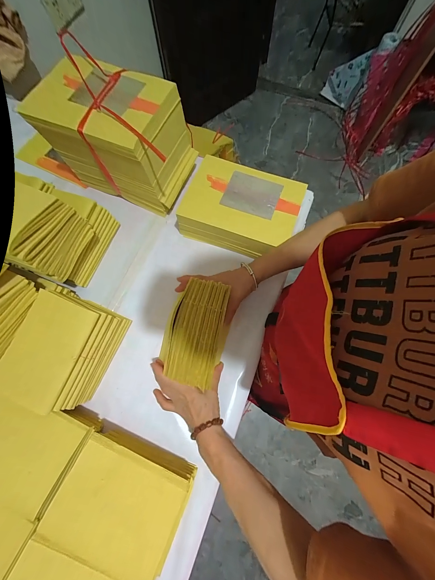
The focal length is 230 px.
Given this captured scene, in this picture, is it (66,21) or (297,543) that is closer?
(297,543)

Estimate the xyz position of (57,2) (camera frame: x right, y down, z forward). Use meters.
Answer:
(-0.529, -0.947, 0.774)

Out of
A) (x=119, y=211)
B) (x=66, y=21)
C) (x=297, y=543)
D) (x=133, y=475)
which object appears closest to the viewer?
(x=297, y=543)

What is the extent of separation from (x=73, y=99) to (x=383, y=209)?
50.9 centimetres

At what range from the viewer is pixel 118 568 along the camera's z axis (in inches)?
11.78

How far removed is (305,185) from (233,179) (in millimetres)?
147

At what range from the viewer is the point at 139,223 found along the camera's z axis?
22.11 inches

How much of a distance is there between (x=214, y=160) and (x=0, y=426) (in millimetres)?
589

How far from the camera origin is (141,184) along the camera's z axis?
469 mm

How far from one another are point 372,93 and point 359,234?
2063 mm

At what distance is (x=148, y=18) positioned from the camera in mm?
1350

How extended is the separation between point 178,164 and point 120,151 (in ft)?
0.444

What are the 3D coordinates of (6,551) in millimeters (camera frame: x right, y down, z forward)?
(-274, 341, 305)

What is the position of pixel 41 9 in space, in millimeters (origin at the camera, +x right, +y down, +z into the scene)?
(-573, -916, 766)

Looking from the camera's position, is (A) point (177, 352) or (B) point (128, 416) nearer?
(A) point (177, 352)

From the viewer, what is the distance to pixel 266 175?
0.487m

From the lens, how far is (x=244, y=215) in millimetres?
462

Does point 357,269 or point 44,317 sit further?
point 44,317

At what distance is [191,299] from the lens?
373 millimetres

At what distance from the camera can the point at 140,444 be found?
0.395 meters

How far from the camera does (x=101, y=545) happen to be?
0.308 meters

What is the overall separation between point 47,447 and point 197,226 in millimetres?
442

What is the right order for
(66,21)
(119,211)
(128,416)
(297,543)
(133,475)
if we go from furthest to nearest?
1. (66,21)
2. (119,211)
3. (128,416)
4. (133,475)
5. (297,543)
